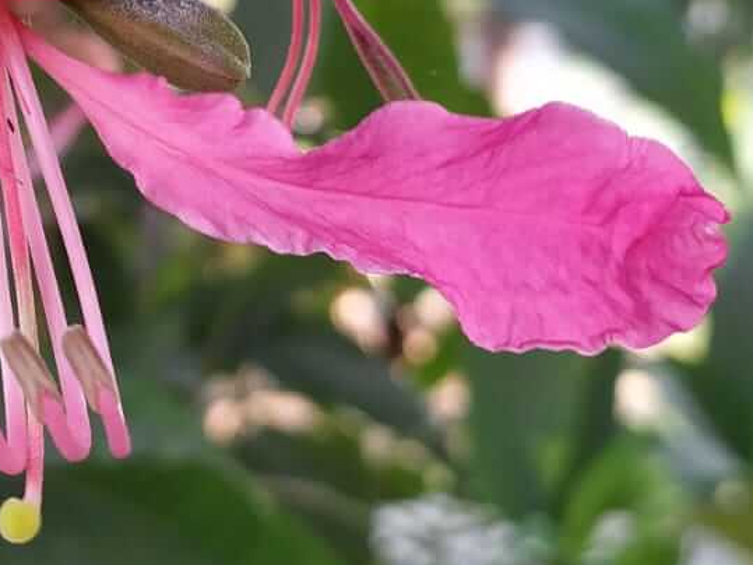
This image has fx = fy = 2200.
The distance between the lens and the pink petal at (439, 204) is 0.165 m.
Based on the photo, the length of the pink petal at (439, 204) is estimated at 0.053 m.
